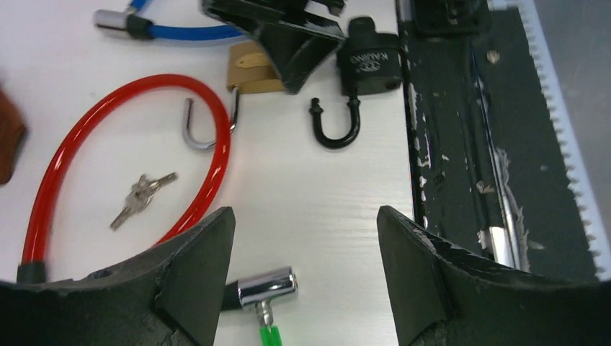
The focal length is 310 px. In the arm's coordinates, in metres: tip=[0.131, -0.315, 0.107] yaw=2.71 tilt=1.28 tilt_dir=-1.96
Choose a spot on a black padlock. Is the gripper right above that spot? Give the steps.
Black padlock: pixel (367, 61)
Going straight down, the gripper lands at: (327, 247)
Gap right in the image ~ 0.042 m
Gap up in the image ~ 0.153 m
Image right, in the arm's axes = (cos(yaw), sin(yaw)) = (cos(2.71), sin(2.71)) = (-0.908, 0.418)
Image up, in the arm's axes = (-sin(yaw), cos(yaw)) = (-0.418, -0.908)
Move = gap right * image right + gap up * image up = 0.042 * (-0.908, 0.418) + 0.153 * (-0.418, -0.908) = (-0.102, -0.121) m
Target = tip + move = (0.131, -0.315) + (-0.102, -0.121) = (0.029, -0.436) m
Distance to move = sqrt((-0.102)**2 + (-0.121)**2) = 0.158 m
Lined up (within 0.02 m)? 0.158 >= 0.02, so no
